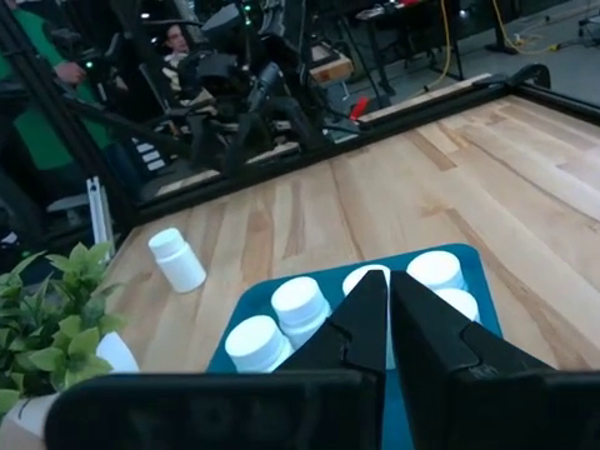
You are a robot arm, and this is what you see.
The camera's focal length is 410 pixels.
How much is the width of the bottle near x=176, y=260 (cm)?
3.8 cm.
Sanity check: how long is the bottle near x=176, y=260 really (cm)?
7.4 cm.
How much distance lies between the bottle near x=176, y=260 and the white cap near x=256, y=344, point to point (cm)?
25.0 cm.
